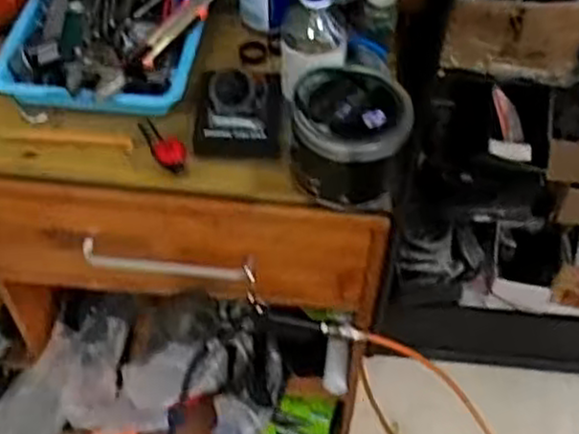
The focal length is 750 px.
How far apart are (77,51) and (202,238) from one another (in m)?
0.256

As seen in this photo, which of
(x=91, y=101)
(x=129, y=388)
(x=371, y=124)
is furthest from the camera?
(x=129, y=388)

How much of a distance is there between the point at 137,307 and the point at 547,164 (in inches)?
26.71

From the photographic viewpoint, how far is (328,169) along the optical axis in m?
0.799

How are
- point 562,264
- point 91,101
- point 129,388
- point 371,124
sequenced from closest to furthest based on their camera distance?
point 371,124 → point 91,101 → point 129,388 → point 562,264

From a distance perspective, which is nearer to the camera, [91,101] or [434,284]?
[91,101]

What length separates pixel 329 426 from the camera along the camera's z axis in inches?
51.15

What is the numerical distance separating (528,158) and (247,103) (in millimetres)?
494

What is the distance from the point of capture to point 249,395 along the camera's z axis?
1.135 meters

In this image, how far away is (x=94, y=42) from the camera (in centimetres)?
88.7

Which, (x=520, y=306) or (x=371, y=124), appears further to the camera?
(x=520, y=306)

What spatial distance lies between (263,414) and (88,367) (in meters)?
0.280

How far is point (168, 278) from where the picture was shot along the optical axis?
92.2 cm

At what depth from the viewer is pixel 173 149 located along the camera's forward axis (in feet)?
2.711

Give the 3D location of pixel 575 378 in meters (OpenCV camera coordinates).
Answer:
(0.563, 0.318, 1.449)

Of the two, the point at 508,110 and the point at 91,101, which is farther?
the point at 508,110

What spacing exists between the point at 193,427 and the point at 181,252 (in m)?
0.662

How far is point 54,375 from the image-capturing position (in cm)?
118.6

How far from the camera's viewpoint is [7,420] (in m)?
1.228

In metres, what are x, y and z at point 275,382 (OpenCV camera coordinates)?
(-0.022, 0.251, 1.133)

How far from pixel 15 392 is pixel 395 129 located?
0.791m

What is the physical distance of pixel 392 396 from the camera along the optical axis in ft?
4.984

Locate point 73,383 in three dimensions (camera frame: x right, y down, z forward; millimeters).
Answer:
(-329, 255, 1159)
